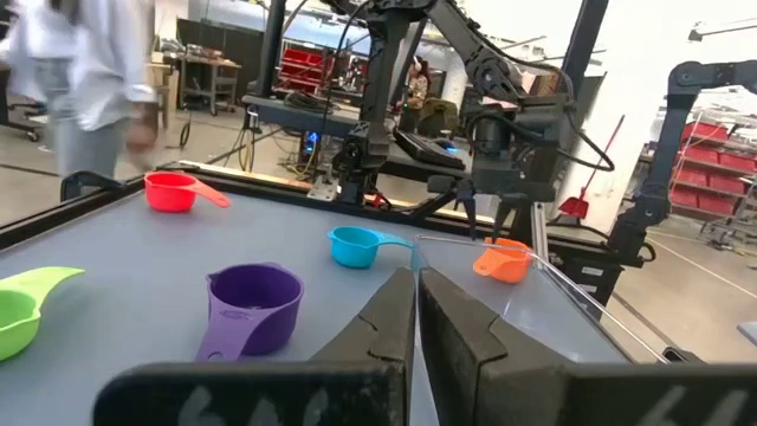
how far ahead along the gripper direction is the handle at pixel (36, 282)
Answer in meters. about 0.191 meters
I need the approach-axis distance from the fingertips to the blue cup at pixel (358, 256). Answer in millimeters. about 385 millimeters
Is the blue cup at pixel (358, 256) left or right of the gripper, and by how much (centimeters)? left 4.3 centimeters
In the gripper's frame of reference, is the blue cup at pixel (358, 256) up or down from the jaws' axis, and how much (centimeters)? down 17.8 centimeters
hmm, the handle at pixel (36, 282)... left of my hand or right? left
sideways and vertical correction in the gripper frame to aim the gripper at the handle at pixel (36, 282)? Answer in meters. left 0.310 meters, down 0.110 meters
